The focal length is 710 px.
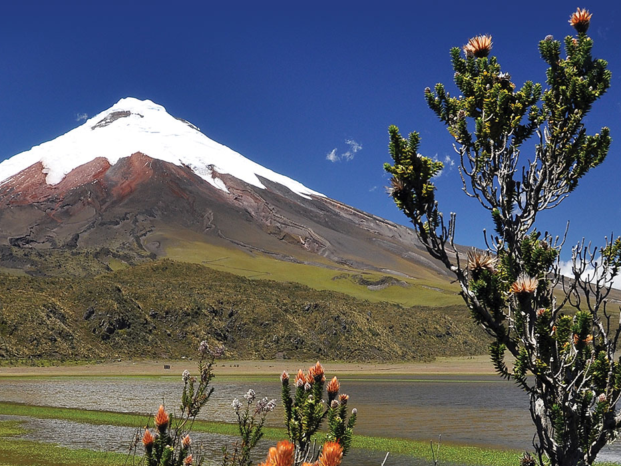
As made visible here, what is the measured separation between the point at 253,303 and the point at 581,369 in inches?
2989

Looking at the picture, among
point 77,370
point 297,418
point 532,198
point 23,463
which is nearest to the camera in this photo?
point 297,418

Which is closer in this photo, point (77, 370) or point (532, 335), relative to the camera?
point (532, 335)

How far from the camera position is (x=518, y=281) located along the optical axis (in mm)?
4112

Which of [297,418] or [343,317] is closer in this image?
[297,418]

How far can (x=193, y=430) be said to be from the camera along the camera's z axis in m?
21.7

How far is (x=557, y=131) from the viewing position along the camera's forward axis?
4.97m

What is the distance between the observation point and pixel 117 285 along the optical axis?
77336 mm

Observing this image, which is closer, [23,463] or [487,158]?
[487,158]

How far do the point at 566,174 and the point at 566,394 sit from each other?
1.51 metres

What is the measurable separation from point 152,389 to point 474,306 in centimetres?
3668

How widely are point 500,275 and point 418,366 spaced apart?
66.2m

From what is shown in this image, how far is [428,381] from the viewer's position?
162 ft

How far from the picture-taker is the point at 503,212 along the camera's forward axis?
4795 millimetres

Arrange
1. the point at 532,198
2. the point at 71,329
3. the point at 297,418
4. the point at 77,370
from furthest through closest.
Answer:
the point at 71,329 > the point at 77,370 > the point at 532,198 > the point at 297,418

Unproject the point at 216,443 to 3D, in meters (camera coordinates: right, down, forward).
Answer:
(-2.54, 5.68, 19.29)

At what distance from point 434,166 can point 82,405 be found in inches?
1117

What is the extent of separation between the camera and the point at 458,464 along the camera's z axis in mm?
16850

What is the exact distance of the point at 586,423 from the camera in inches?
173

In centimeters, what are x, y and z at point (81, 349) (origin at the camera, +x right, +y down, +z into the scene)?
(-2079, 1061, 6471)

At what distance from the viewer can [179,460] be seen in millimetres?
4334

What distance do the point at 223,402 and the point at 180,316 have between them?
4267 cm

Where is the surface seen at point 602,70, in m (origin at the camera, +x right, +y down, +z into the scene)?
(2.07, -1.15, 5.06)
